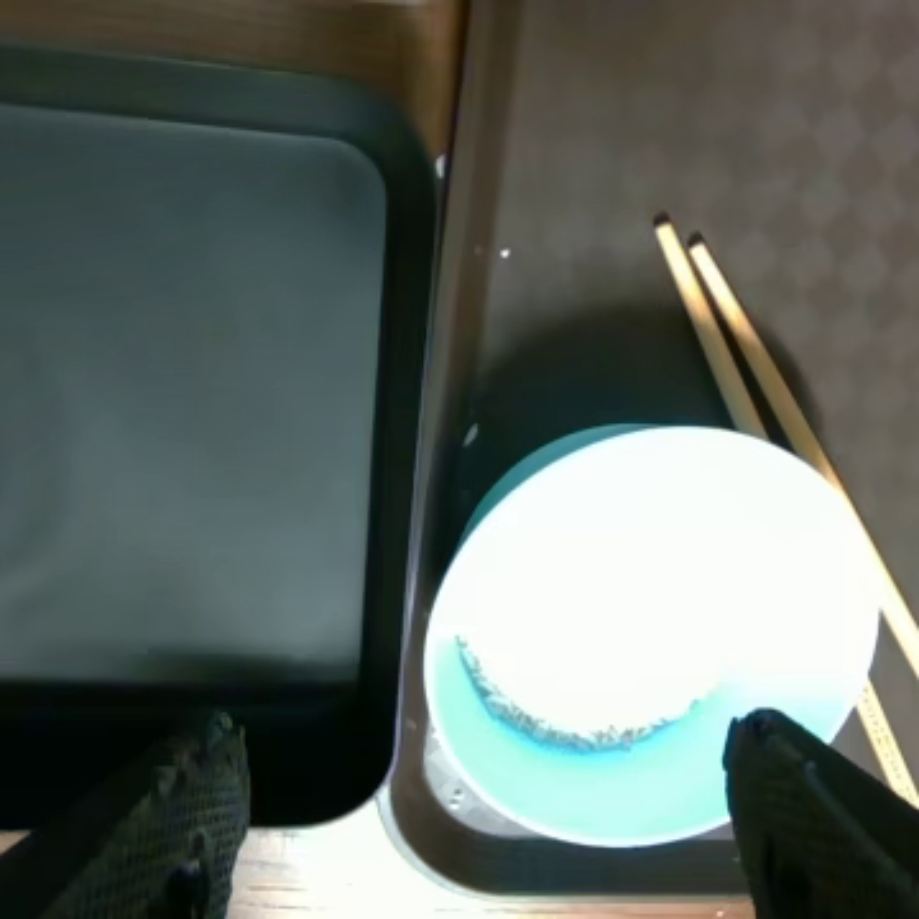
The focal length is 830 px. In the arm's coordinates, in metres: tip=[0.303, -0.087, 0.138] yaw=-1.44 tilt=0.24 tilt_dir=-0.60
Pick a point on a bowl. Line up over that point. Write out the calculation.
Bowl: pixel (670, 532)
Spot straight below the gripper: (396, 440)
Error right in the image ≈ 0.081 m
Error up in the image ≈ -0.030 m
Image right, in the arm's axes = (cos(yaw), sin(yaw)) = (cos(-1.44), sin(-1.44)) = (0.130, -0.991)
Image up, in the arm's axes = (-sin(yaw), cos(yaw)) = (0.991, 0.130)
Move = error right × image right + error up × image up = 0.081 × (0.130, -0.991) + (-0.030) × (0.991, 0.130) = (-0.019, -0.084) m
Target = tip + move = (0.303, -0.087) + (-0.019, -0.084) = (0.284, -0.171) m
Distance to move = √((-0.019)² + (-0.084)²) = 0.086 m
Lined up already (within 0.02 m)? 0.086 ≥ 0.02, so no
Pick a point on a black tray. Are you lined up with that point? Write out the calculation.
Black tray: pixel (75, 256)
Spot straight below the gripper: (396, 440)
Error right in the image ≈ -0.080 m
Error up in the image ≈ 0.050 m
Image right, in the arm's axes = (cos(yaw), sin(yaw)) = (cos(-1.44), sin(-1.44)) = (0.130, -0.991)
Image up, in the arm's axes = (-sin(yaw), cos(yaw)) = (0.991, 0.130)
Move = error right × image right + error up × image up = -0.080 × (0.130, -0.991) + 0.050 × (0.991, 0.130) = (0.039, 0.086) m
Target = tip + move = (0.303, -0.087) + (0.039, 0.086) = (0.342, -0.001) m
Distance to move = √(0.039² + 0.086²) = 0.094 m
Lined up (within 0.02 m)? 0.094 ≥ 0.02, so no
